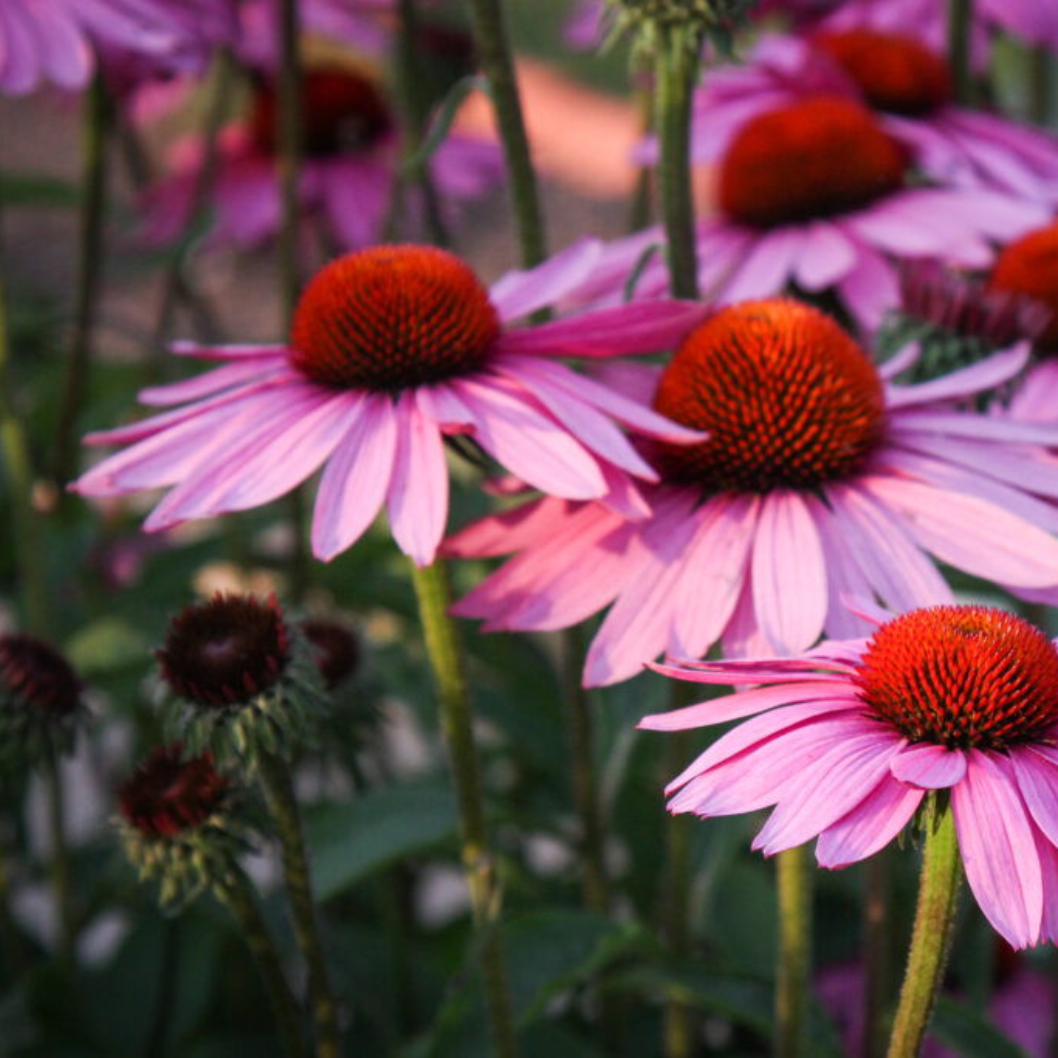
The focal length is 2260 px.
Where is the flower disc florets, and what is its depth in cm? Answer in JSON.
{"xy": [770, 400], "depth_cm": 32.7}
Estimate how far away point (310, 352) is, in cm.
32.7
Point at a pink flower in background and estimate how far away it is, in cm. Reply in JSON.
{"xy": [792, 505], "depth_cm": 33.0}
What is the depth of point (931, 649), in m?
0.28
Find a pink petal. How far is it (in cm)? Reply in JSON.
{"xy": [999, 851], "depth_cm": 26.9}
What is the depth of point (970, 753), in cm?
27.6
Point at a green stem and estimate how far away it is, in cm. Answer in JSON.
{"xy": [84, 276], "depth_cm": 44.7}
